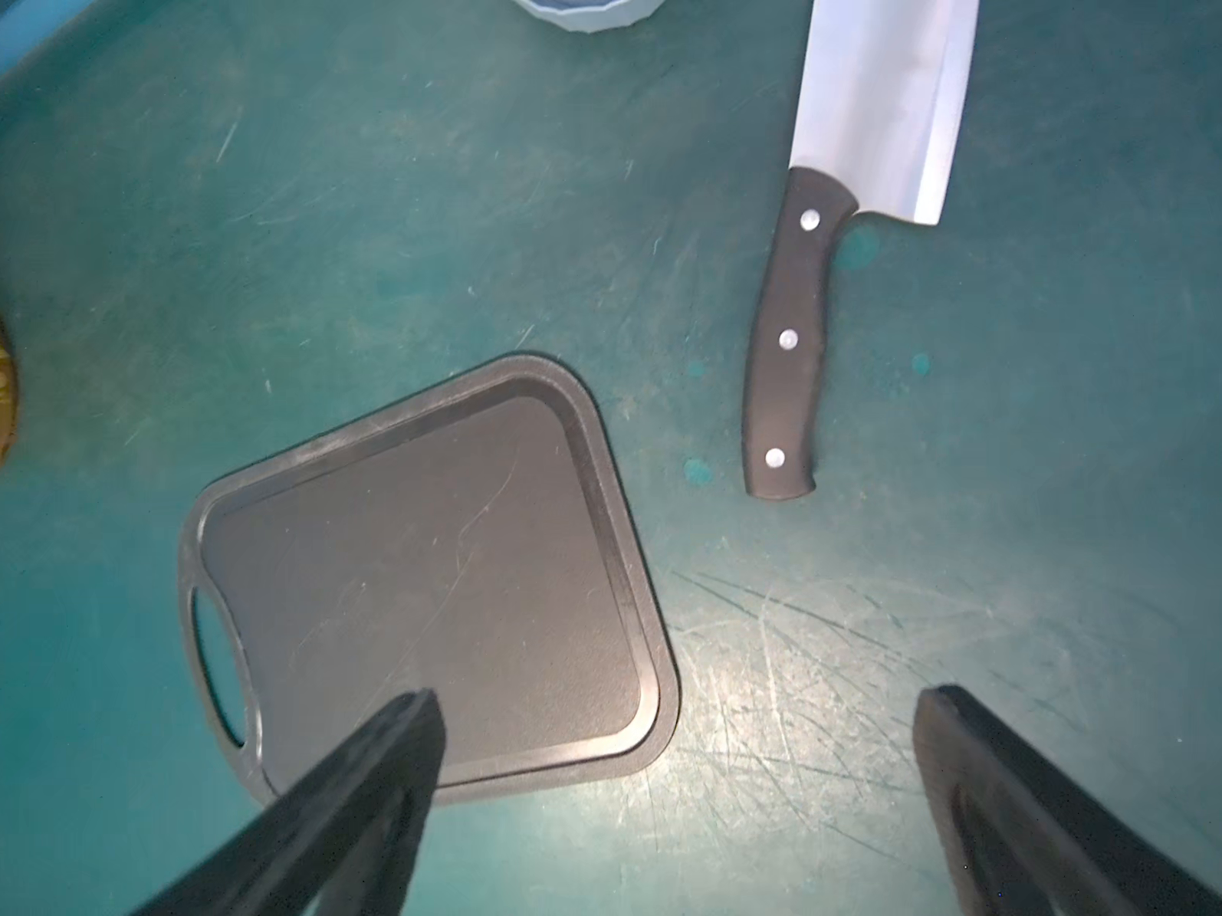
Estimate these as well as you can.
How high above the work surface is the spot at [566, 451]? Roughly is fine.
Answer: around 0 cm
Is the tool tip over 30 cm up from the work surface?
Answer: no
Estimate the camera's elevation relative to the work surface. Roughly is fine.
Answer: around 24 cm
